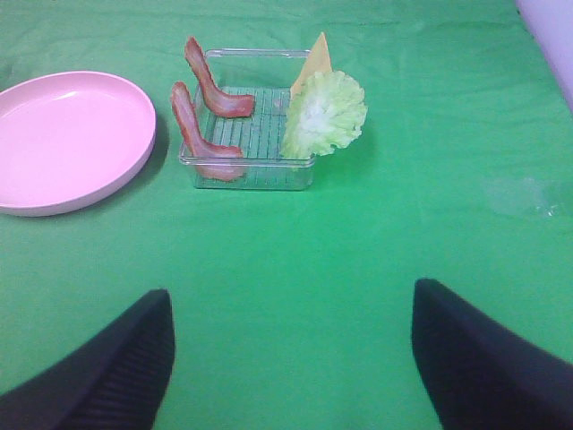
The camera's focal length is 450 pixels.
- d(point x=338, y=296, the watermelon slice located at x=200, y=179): Not in the image.
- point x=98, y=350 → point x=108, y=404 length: 11 mm.
